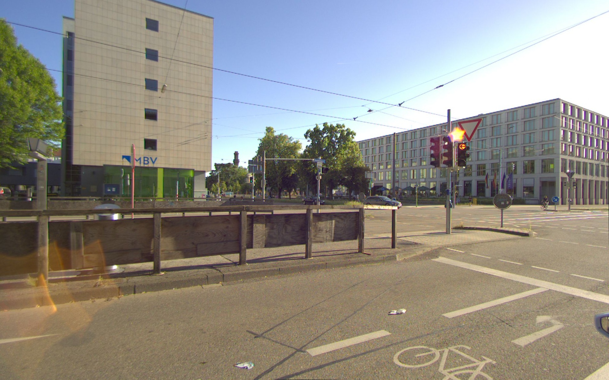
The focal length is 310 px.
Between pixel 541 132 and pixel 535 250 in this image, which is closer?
pixel 535 250

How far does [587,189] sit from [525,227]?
298ft

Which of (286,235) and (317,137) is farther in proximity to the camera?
(317,137)

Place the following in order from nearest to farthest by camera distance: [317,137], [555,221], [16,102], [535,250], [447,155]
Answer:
1. [535,250]
2. [447,155]
3. [555,221]
4. [16,102]
5. [317,137]

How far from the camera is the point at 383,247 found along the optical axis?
7.73 metres

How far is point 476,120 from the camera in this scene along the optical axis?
1067cm

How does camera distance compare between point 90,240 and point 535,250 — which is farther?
point 535,250

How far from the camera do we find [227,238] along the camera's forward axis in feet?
18.5

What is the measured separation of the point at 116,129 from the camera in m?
34.1

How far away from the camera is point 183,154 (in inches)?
1478

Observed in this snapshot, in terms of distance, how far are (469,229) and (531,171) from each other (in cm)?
7760

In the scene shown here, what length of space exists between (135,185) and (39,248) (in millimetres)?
30197

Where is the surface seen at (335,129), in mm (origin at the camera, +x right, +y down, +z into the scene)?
(6023, -13053, 66827)

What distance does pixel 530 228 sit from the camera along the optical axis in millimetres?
13268

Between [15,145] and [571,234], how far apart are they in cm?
3672

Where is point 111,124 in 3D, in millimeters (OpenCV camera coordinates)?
(-21155, -7051, 33819)

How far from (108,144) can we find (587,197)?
104 m

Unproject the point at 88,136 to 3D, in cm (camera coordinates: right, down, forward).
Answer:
(-2292, -566, 3283)

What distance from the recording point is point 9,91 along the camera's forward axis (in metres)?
22.0

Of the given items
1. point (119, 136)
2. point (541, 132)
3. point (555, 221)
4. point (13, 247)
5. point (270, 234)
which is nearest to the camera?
point (13, 247)

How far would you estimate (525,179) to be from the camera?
245 feet

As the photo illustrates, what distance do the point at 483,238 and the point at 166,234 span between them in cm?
938

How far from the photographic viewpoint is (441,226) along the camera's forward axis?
1358 cm
